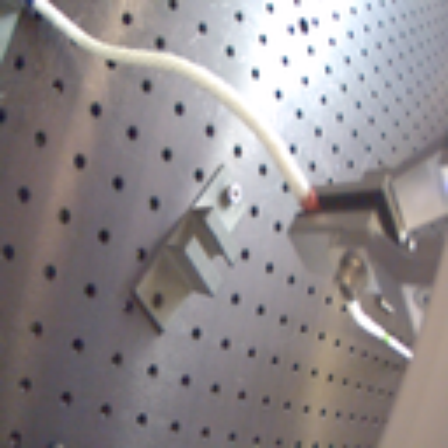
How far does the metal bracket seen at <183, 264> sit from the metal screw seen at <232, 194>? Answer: 5.3 cm
